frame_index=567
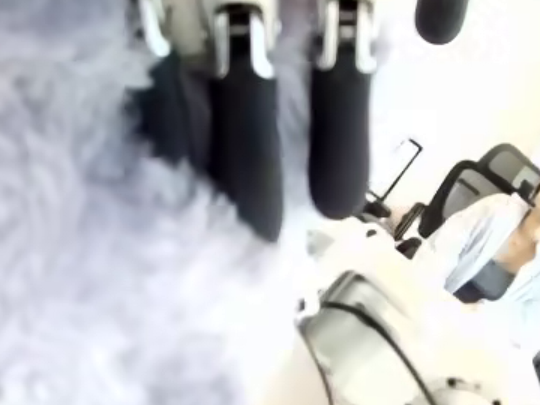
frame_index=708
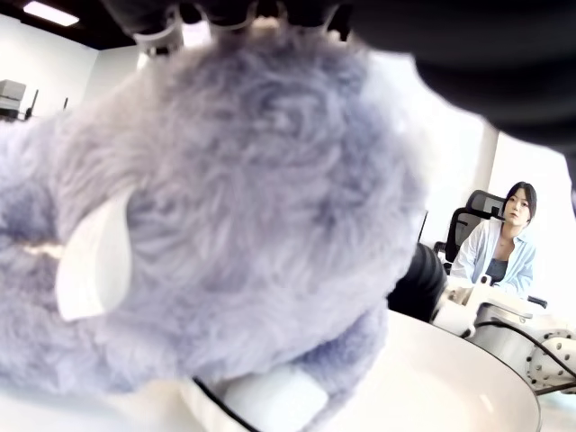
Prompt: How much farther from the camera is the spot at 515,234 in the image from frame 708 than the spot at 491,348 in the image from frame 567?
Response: 117.2 cm

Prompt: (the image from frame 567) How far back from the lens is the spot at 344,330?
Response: ~23.9 cm

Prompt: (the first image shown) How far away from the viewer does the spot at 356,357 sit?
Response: ~23.5 cm

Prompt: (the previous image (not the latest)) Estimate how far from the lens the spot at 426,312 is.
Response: ~23.7 cm

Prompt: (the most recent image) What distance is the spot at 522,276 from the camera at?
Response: ~142.1 cm

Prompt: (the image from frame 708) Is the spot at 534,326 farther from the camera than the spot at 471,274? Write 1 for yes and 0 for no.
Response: 0

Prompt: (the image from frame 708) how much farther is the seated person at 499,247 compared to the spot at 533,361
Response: ~128.2 cm

